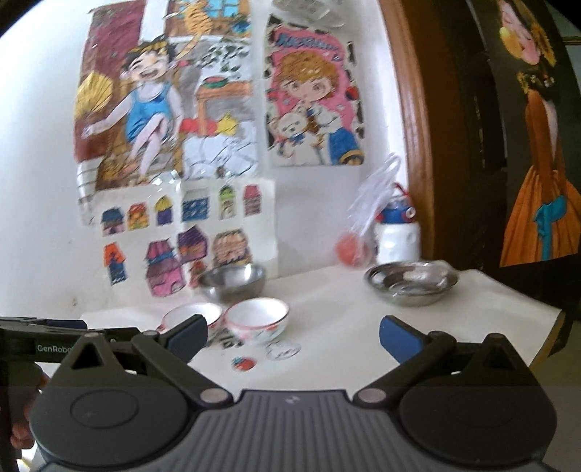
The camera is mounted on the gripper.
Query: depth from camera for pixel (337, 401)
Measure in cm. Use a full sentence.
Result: From the lens, pixel (337, 401) is about 5.4 cm away.
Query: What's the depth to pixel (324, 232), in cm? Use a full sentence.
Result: Seen from the camera, pixel (324, 232) lies at a depth of 62.6 cm.
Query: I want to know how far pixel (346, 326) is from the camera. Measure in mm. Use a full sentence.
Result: In this image, the depth of pixel (346, 326) is roughly 370 mm.
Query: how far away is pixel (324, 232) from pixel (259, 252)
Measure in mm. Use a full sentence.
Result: A string stretched from pixel (259, 252) to pixel (324, 232) would measure 163 mm.
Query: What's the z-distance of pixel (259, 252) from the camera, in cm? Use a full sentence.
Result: Pixel (259, 252) sits 56.5 cm from the camera.
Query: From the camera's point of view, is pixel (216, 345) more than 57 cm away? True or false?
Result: false
